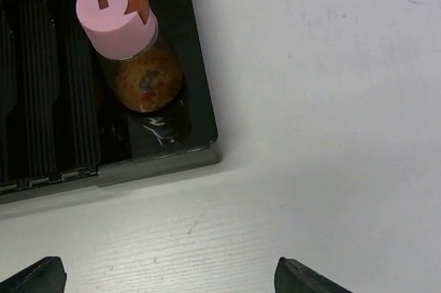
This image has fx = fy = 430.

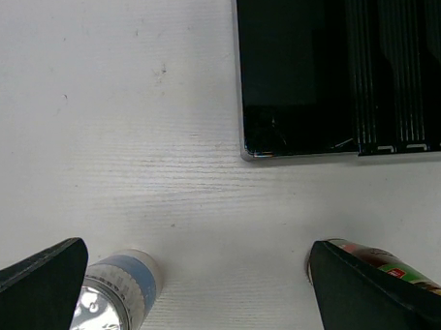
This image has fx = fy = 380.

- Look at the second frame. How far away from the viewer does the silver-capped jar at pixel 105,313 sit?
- I'd estimate 0.206 metres.
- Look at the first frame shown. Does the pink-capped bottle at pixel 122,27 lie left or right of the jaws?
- From what I can see, left.
